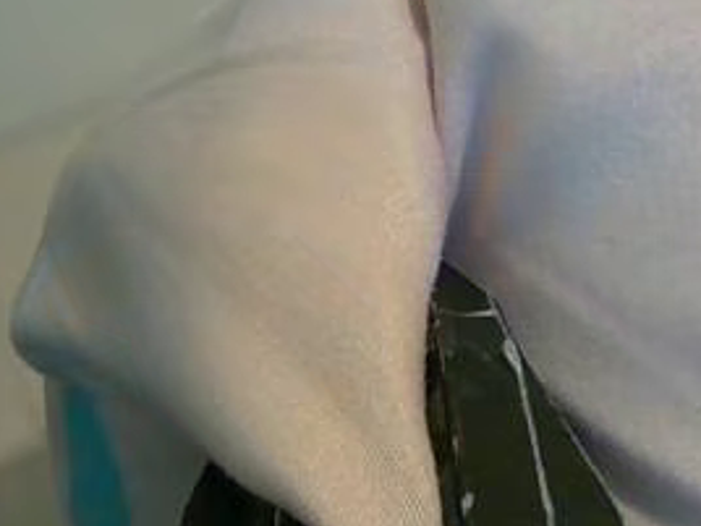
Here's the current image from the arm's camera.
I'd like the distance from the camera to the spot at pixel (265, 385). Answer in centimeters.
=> Roughly 7.6 cm
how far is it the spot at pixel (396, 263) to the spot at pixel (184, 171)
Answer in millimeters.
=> Roughly 23 mm
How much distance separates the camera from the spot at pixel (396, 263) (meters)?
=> Roughly 0.084 m
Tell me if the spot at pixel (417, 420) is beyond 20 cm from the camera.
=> No
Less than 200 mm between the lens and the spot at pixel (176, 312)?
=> Yes
